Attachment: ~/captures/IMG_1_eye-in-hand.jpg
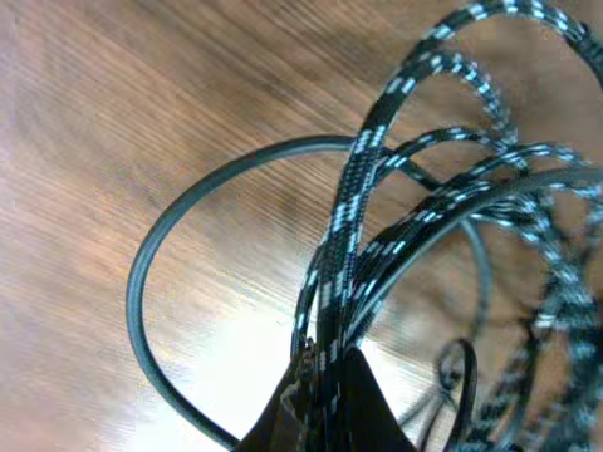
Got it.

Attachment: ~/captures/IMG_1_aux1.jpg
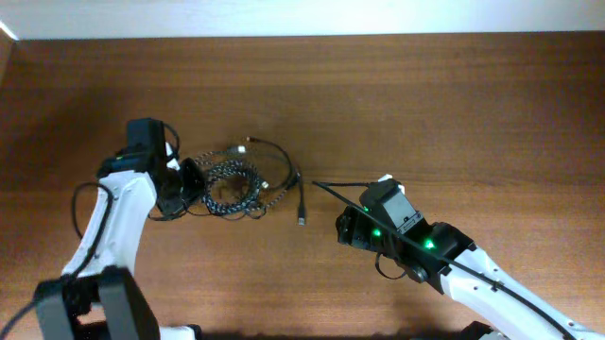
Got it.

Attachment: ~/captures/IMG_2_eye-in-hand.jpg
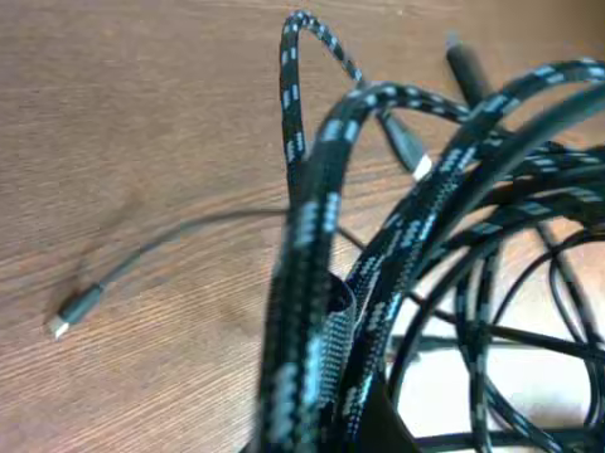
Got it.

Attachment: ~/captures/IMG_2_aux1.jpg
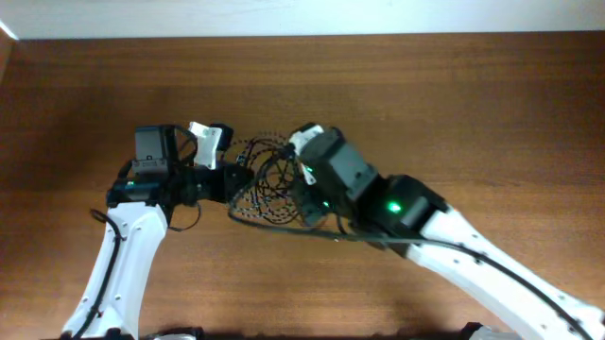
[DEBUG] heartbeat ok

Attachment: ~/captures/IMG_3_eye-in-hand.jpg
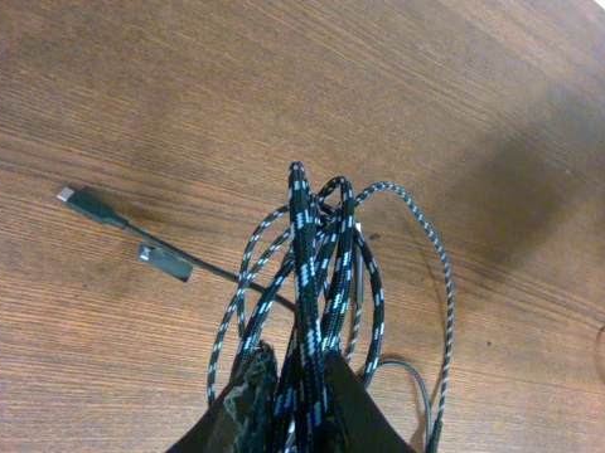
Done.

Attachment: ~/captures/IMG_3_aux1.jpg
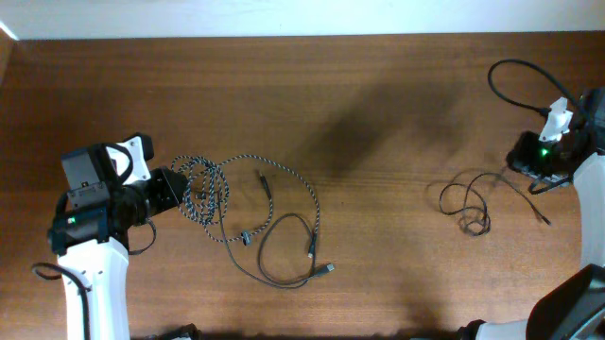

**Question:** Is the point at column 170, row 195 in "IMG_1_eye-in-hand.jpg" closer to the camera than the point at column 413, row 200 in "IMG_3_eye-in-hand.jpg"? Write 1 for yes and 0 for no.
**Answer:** 1

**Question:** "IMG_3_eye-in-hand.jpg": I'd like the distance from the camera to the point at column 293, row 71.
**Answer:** about 313 mm

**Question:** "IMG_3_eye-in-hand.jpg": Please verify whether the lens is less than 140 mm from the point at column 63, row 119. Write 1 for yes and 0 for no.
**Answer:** 0

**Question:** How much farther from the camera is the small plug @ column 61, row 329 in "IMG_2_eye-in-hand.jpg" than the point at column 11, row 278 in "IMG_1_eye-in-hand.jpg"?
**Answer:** 64 mm

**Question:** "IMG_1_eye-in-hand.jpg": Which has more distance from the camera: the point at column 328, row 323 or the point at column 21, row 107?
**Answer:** the point at column 21, row 107

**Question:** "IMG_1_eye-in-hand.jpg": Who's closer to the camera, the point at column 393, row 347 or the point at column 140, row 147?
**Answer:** the point at column 140, row 147

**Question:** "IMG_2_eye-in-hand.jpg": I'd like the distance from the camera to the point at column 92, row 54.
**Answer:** about 244 mm

